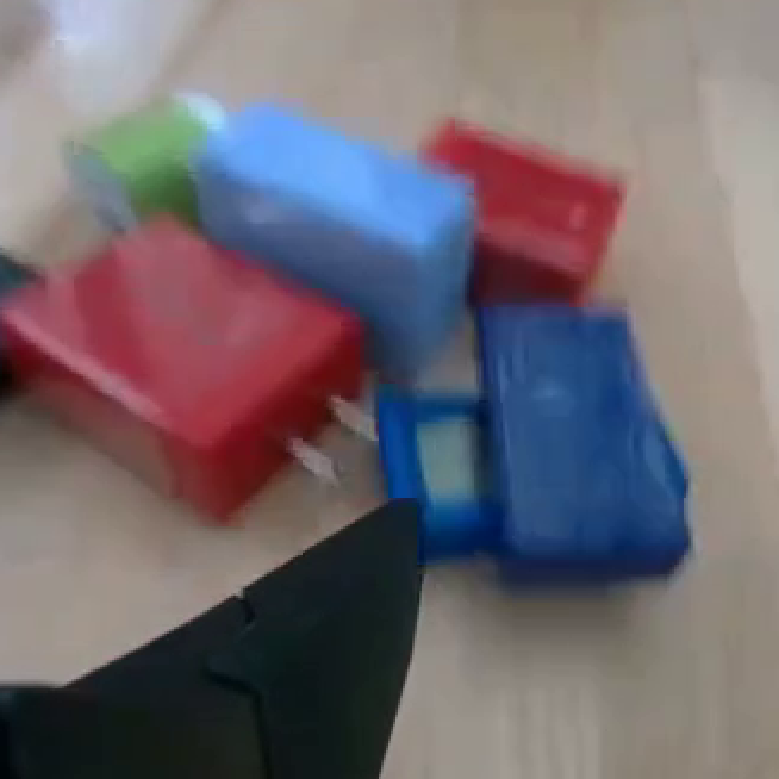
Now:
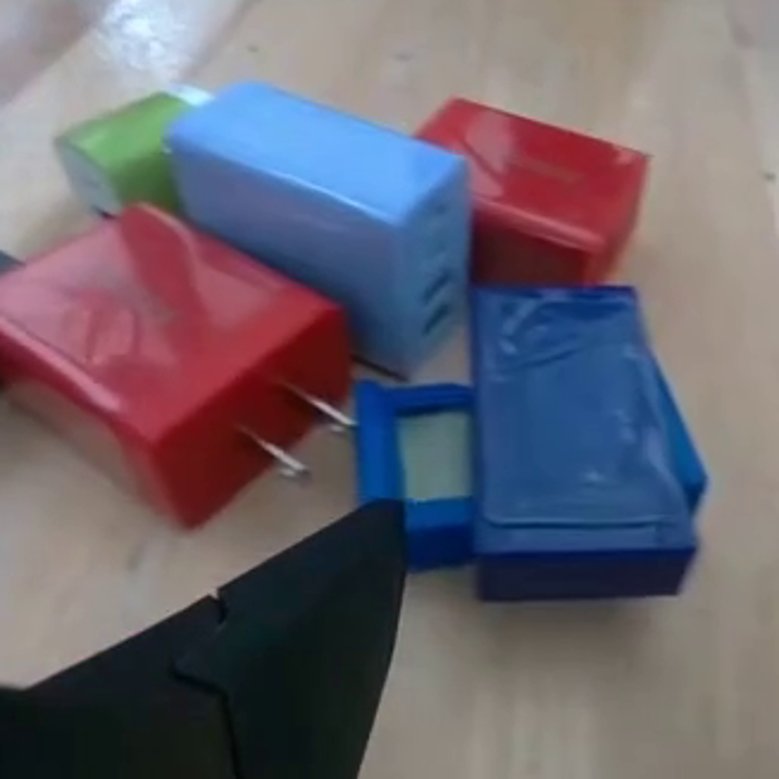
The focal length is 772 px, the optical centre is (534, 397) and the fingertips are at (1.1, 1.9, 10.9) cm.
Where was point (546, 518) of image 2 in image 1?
[565, 523]
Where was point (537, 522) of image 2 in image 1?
[557, 528]
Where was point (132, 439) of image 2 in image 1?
[177, 446]
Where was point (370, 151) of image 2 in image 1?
[391, 180]
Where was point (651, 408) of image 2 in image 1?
[649, 422]
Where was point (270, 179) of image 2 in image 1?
[300, 206]
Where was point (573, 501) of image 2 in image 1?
[587, 507]
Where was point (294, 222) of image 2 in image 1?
[318, 245]
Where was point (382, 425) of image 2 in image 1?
[402, 430]
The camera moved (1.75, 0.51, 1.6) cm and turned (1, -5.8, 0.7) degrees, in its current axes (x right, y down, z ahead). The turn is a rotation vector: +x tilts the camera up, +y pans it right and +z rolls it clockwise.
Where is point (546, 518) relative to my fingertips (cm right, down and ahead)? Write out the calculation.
Same point in image 1: (565, 523)
Lens distortion: small
Corrected for the turn = (565, 523) rotated by (-1, 5.8, -0.7) degrees = (646, 537)
Parallax in x = 646 - 546 = 100 px
Pixels from centre = 646 - 534 = 112 px
Depth = (focal length * move right - pixels from centre * move ahead) / parallax = (772 * 1.75 - 112 * 1.6) / 100 = (1351 - 179.2) / 100 = 1171.8 / 100 = 11.7 cm
Right of the camera = (x - centre x) * depth / focal length = (546 - 534) * 11.7 / 772 = 0.2 cm
Down from the camera = (y - centre y) * depth / focal length = (518 - 397) * 11.7 / 772 = 1.8 cm
From the fingertips = (right, down, depth) - fingertips = (0.2, 1.8, 11.7) - (1.1, 1.9, 10.9) = (-0.9, -0.1, 0.8) cm
Between the fingers? maybe
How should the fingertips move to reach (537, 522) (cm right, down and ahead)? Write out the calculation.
Same point in image 1: (557, 528)
Lens distortion: small
Corrected for the turn = (557, 528) rotated by (-1, 5.8, -0.7) degrees = (638, 542)
Parallax in x = 638 - 537 = 101 px
Pixels from centre = 638 - 534 = 104 px
Depth = (focal length * move right - pixels from centre * move ahead) / parallax = (772 * 1.75 - 104 * 1.6) / 101 = (1351 - 166.4) / 101 = 1184.6 / 101 = 11.7 cm
Right of the camera = (x - centre x) * depth / focal length = (537 - 534) * 11.7 / 772 = 0.0 cm
Down from the camera = (y - centre y) * depth / focal length = (522 - 397) * 11.7 / 772 = 1.9 cm
From the fingertips = (right, down, depth) - fingertips = (0.0, 1.9, 11.7) - (1.1, 1.9, 10.9) = (-1.1, 0.0, 0.8) cm
Between the fingers? maybe
